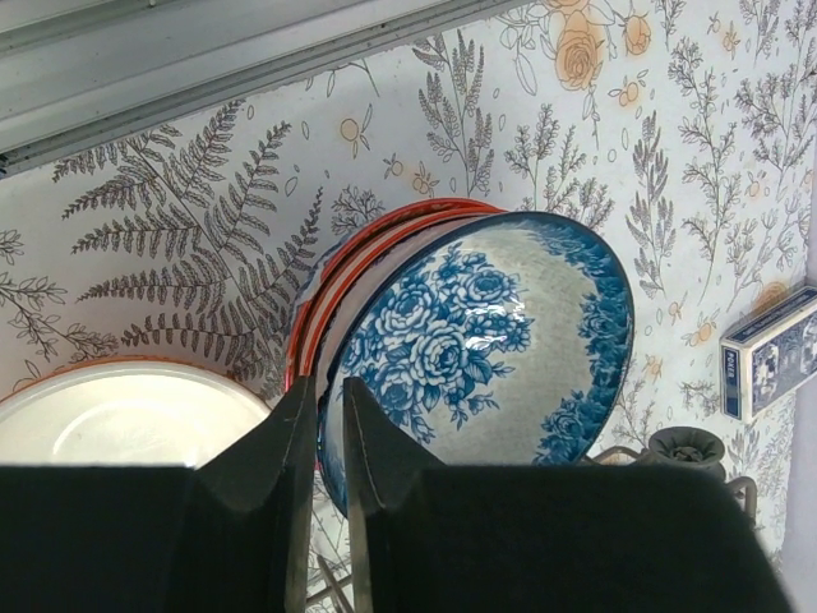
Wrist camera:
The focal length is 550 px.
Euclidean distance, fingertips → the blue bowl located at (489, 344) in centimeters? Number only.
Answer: 9.3
